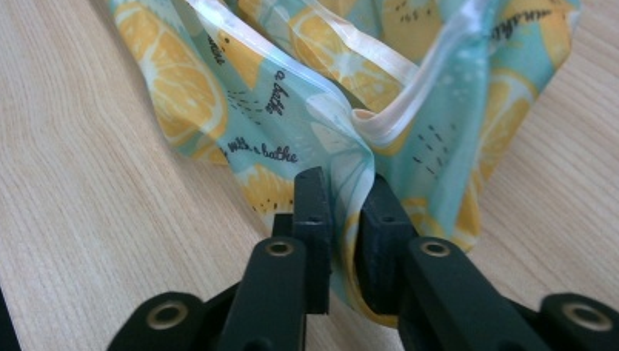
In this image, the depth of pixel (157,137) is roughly 14 cm.
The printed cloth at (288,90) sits 10 cm from the camera.
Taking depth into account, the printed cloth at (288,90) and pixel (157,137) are 7 cm apart.
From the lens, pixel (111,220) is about 12 cm away.
